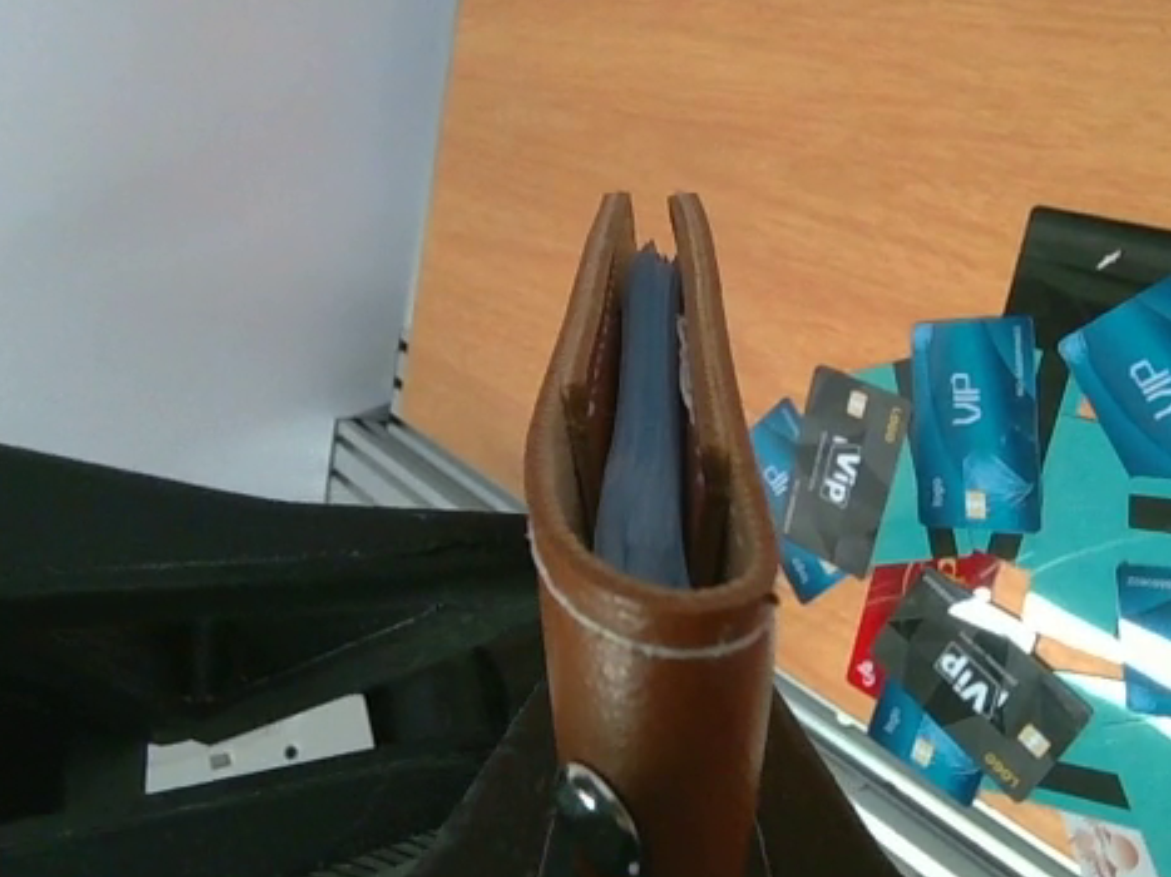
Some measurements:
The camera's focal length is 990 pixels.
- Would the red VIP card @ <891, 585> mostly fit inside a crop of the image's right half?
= yes
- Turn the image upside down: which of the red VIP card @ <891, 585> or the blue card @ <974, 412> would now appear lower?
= the blue card
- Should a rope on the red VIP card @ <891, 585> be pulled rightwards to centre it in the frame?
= no
